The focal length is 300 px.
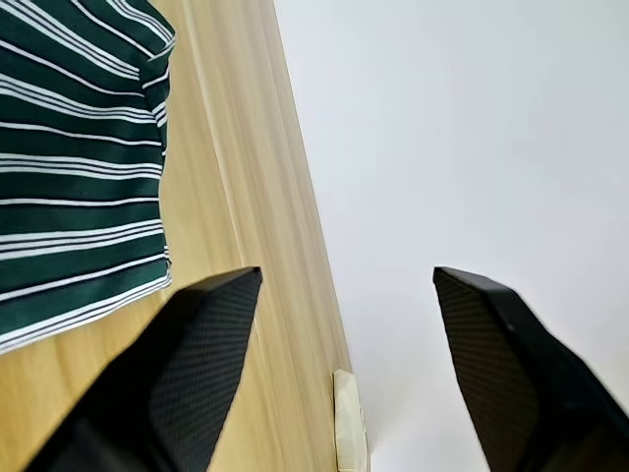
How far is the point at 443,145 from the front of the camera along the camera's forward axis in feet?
1.891

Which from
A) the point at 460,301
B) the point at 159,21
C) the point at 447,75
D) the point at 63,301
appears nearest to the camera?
the point at 460,301

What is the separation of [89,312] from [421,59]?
64.6cm

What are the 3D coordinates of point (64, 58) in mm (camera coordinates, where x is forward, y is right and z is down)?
(152, -132, -100)

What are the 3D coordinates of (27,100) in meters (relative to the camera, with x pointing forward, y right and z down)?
(0.135, -0.135, -0.070)

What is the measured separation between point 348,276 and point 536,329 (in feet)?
1.916

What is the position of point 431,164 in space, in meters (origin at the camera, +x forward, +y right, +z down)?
(0.585, 0.222, -0.171)

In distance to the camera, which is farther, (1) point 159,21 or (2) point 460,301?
(1) point 159,21

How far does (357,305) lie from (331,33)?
549 mm

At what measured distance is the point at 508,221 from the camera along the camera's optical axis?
0.576 metres

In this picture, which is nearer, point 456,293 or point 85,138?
point 456,293

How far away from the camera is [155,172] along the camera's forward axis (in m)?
0.197

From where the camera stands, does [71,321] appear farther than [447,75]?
No

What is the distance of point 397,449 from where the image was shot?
25.99 inches

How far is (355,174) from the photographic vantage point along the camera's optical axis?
2.008 ft

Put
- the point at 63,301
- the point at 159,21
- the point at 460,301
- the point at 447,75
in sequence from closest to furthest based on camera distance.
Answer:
the point at 460,301 → the point at 63,301 → the point at 159,21 → the point at 447,75

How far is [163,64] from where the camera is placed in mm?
219

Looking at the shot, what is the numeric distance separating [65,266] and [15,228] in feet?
0.082

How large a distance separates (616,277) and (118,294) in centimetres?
77.9

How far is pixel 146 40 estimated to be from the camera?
0.203 metres

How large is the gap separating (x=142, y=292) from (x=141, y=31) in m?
0.173

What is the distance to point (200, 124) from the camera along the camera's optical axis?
0.941 ft

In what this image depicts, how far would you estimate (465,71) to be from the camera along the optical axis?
552 mm
